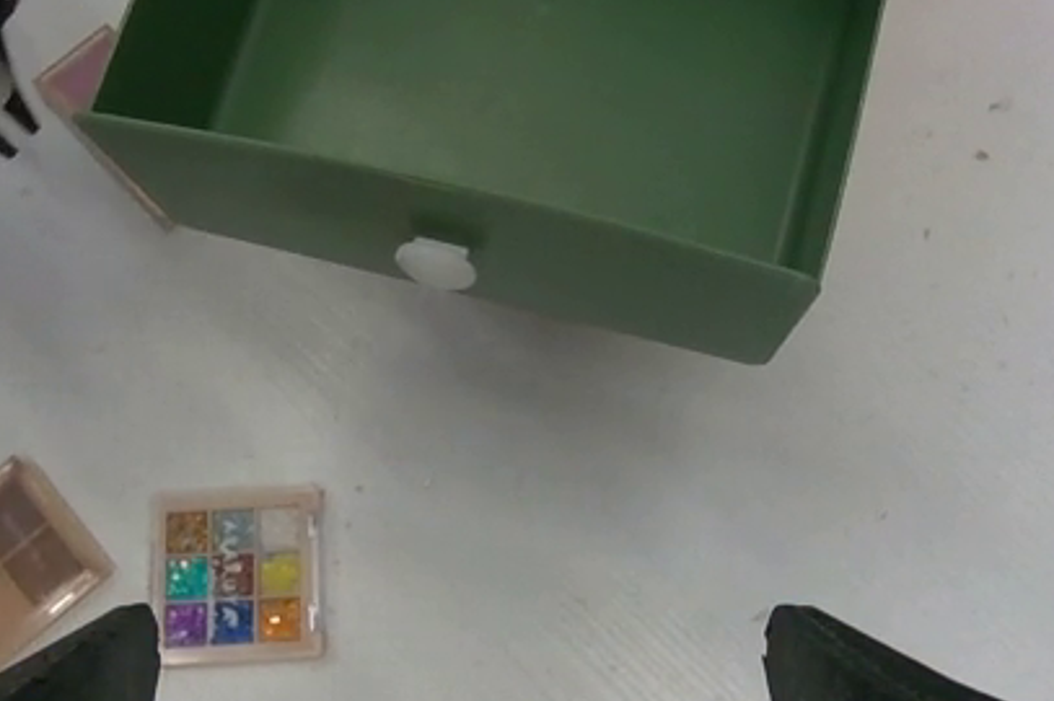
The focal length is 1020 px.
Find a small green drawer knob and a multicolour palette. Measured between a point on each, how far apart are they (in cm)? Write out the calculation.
Small green drawer knob: at (441, 265), depth ≈ 25.6 cm
Multicolour palette: at (234, 554), depth ≈ 41.6 cm
Offset across the image ≈ 12.3 cm
Depth offset = 41.6 - 25.6 = 16.0 cm
Straight-line distance = √(offset across the image² + depth offset²) = √(12.3² + 16.0²) = 20.2 cm
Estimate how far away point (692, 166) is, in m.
0.291
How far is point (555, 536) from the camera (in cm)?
41.4
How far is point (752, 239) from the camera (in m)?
0.287
